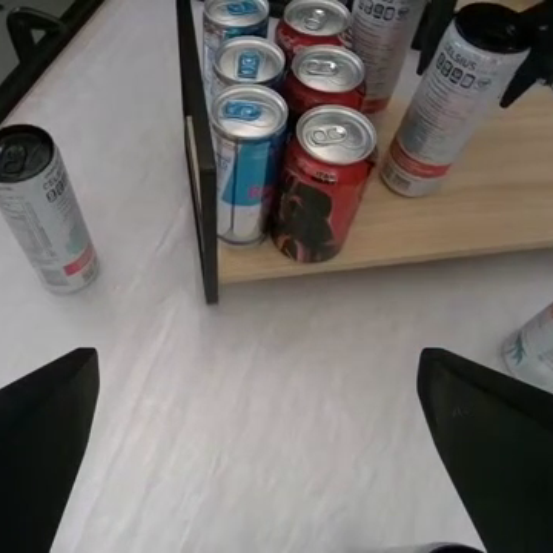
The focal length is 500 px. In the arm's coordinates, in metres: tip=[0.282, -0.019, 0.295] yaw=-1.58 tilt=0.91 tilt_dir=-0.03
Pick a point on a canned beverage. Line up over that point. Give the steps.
Canned beverage: at (483, 51)
Where the gripper would land: (212, 523)
Error right in the picture ≈ 0.175 m
Error up in the picture ≈ 0.264 m
Picture right, in the arm's axes = (cos(yaw), sin(yaw)) = (cos(-1.58), sin(-1.58)) = (-0.009, -1.000)
Picture up, in the arm's axes = (-sin(yaw), cos(yaw)) = (1.000, -0.009)
Move = error right × picture right + error up × picture up = 0.175 × (-0.009, -1.000) + 0.264 × (1.000, -0.009) = (0.262, -0.177) m
New position = tip + move = (0.282, -0.019) + (0.262, -0.177) = (0.544, -0.196) m
Length of the move = √(0.262² + (-0.177)²) = 0.316 m
Lined up to begin with (within 0.02 m)? 0.316 ≥ 0.02, so no
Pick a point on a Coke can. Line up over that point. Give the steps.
Coke can: at (307, 33)
Where the gripper would land: (212, 523)
Error right in the picture ≈ 0.070 m
Error up in the picture ≈ 0.330 m
Picture right, in the arm's axes = (cos(yaw), sin(yaw)) = (cos(-1.58), sin(-1.58)) = (-0.009, -1.000)
Picture up, in the arm's axes = (-sin(yaw), cos(yaw)) = (1.000, -0.009)
Move = error right × picture right + error up × picture up = 0.070 × (-0.009, -1.000) + 0.330 × (1.000, -0.009) = (0.329, -0.073) m
New position = tip + move = (0.282, -0.019) + (0.329, -0.073) = (0.611, -0.092) m
Length of the move = √(0.329² + (-0.073)²) = 0.337 m
Lined up to begin with (within 0.02 m)? 0.337 ≥ 0.02, so no
